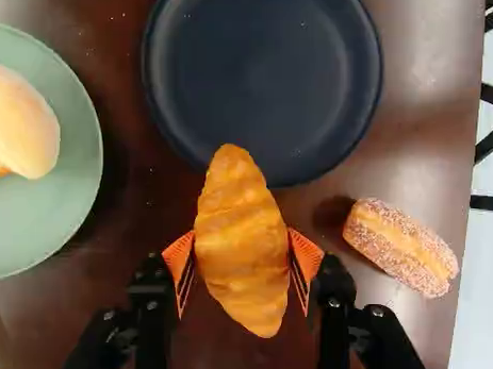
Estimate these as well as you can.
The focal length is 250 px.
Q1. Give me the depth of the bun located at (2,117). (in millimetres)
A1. About 210 mm from the camera.

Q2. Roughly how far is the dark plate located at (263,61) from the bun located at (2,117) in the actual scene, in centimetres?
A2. They're about 25.1 cm apart.

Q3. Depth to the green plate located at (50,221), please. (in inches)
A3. The depth is 10.5 in.

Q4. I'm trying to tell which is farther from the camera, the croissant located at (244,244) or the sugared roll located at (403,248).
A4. Looks like the sugared roll.

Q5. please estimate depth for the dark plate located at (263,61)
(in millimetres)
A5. The dark plate located at (263,61) sits about 280 mm away.

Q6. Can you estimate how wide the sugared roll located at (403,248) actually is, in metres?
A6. That'd be about 0.059 m.

